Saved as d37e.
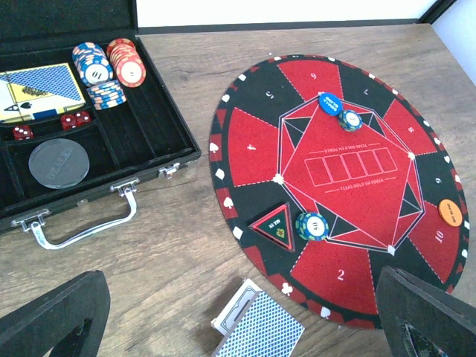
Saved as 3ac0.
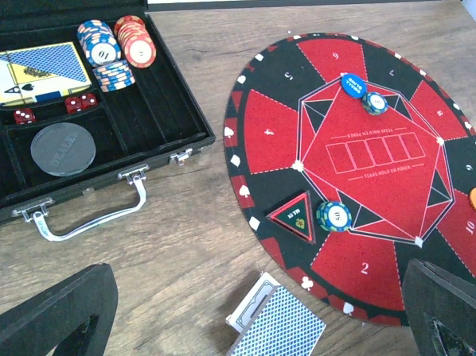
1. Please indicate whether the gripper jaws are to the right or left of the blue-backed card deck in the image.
right
